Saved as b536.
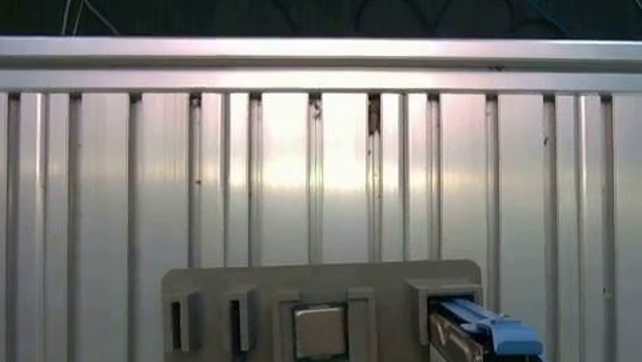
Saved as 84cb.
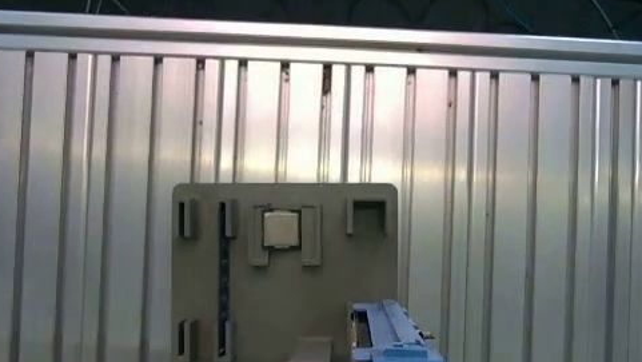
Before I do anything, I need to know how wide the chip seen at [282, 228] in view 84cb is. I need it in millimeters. Close to 32 mm.
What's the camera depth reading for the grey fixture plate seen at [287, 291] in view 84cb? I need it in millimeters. 487 mm.
